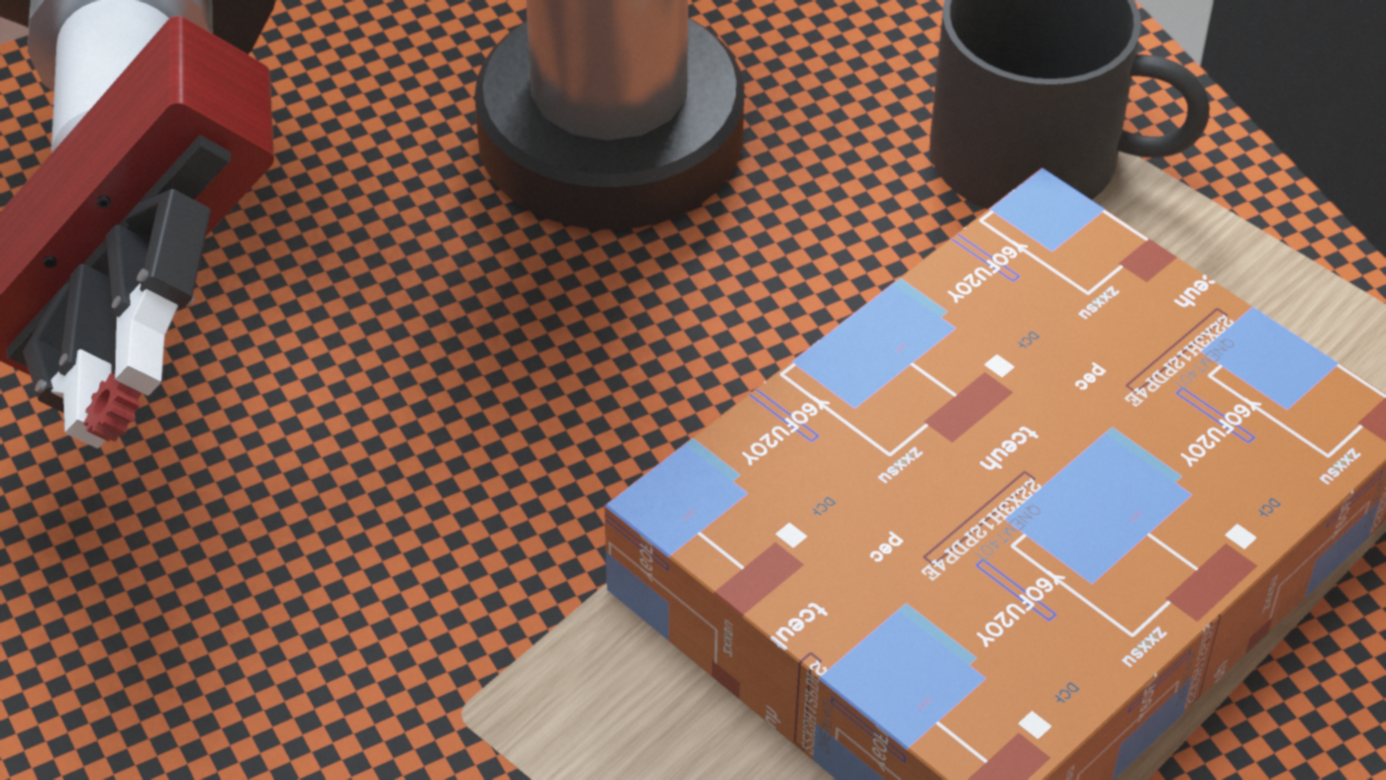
### How far from the camera would you say the mug located at (1045, 117) is?
A: 0.57m B: 1.18m
B

### How far from the camera would you say the spot at pixel (1363, 450) is?
A: 1.07m B: 0.39m C: 0.76m D: 0.54m
A

### How far from the camera would you say the gear located at (111, 409) is?
A: 0.91m B: 1.95m C: 4.18m
A

